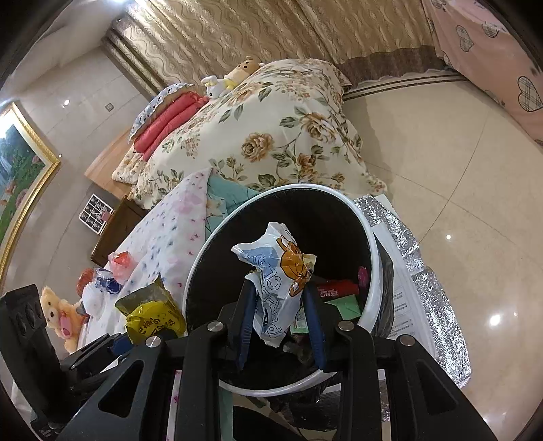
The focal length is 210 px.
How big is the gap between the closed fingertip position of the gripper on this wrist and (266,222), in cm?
13.1

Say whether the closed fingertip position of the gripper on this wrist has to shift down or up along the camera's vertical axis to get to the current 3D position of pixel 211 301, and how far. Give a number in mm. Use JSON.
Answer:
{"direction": "down", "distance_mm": 43}

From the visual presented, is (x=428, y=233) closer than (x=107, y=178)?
Yes

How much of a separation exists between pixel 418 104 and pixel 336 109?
696mm

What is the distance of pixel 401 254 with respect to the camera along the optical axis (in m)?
0.352

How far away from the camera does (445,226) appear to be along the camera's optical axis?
0.485 m

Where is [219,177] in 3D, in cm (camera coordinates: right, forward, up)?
(-12.9, 45.1, 12.5)

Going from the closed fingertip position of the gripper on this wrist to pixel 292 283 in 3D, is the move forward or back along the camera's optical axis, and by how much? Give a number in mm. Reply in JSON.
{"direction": "back", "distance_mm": 21}

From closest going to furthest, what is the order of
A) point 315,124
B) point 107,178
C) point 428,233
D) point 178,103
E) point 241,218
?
1. point 241,218
2. point 428,233
3. point 315,124
4. point 178,103
5. point 107,178

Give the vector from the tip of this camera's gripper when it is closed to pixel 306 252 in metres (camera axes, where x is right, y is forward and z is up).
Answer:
(0.040, 0.143, 0.011)

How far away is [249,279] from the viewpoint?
11.3 cm

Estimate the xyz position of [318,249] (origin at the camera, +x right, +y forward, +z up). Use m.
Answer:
(0.054, 0.266, -0.021)

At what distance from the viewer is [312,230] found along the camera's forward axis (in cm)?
24.8

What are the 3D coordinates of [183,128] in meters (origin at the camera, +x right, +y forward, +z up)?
(-0.541, 1.023, 0.611)

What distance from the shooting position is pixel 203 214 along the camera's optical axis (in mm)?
321

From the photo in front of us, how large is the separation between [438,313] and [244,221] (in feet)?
1.127

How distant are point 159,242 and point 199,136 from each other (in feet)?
2.469

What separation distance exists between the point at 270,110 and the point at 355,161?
0.355m

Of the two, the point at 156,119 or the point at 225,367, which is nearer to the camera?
the point at 225,367

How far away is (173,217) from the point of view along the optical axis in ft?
0.973

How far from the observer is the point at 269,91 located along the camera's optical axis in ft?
2.101

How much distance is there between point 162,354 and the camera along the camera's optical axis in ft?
0.196

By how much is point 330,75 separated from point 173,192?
1195 mm

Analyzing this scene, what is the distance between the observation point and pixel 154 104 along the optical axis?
40.29 inches

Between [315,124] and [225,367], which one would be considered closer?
[225,367]

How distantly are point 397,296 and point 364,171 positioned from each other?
1.703 ft

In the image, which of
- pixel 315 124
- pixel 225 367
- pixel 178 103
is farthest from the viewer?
pixel 178 103
